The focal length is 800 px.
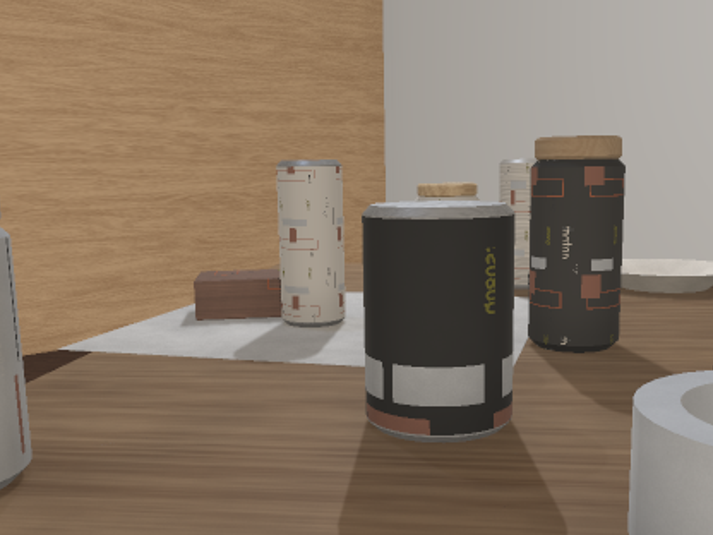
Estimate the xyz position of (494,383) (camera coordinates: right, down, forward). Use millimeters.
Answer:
(65, 54, 369)

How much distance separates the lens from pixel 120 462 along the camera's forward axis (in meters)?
0.36

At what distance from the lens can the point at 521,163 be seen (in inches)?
31.86

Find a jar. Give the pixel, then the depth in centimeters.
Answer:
(576, 242), 52.5 centimeters

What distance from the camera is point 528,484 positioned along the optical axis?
0.32m

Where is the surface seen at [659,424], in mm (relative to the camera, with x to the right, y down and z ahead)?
(94, 49, 241)

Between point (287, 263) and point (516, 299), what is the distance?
0.801 ft

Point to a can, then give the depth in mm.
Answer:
(439, 318), 357 mm

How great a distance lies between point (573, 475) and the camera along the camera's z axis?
325mm

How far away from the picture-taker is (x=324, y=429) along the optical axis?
15.46 inches

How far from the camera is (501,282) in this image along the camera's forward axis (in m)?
0.37

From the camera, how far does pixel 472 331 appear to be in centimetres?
36.0

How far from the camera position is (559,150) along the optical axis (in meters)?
0.53
